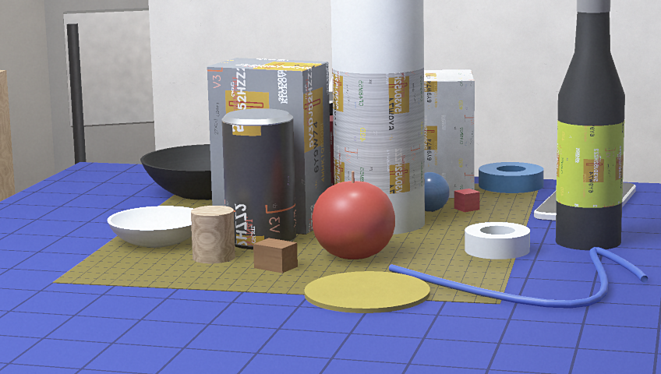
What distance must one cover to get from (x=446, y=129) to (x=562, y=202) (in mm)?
215

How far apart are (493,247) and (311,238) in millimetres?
184

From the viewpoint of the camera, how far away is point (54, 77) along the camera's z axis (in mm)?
5344

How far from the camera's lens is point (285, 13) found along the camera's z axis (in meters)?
1.91

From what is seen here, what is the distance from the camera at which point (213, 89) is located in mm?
1375

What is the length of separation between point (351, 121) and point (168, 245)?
0.21m

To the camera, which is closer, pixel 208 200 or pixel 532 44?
pixel 208 200

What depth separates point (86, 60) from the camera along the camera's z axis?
356.2cm

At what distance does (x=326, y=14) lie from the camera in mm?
1892

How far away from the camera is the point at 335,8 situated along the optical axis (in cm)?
134.0

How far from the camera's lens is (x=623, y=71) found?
181.1 cm

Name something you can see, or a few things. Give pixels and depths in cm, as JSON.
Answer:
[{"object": "coaster", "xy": [367, 292], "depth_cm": 117.1}]

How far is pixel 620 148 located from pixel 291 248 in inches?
12.28

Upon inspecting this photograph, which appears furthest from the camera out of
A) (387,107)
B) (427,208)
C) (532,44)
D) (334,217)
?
(532,44)

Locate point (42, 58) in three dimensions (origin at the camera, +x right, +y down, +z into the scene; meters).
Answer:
(-1.071, -0.480, 5.319)

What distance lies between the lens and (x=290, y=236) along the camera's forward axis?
1329 mm

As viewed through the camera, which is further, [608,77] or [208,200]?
[208,200]

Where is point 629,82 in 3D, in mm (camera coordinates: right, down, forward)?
(379, -133, 1813)
